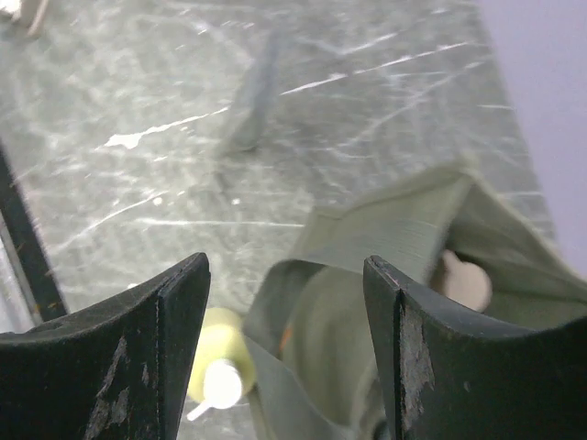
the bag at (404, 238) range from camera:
8.1 in
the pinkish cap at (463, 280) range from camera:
13.1 in
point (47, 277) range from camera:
16.1 in
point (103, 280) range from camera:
16.4 in
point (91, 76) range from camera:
16.9 in
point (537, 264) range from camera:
10.0 in
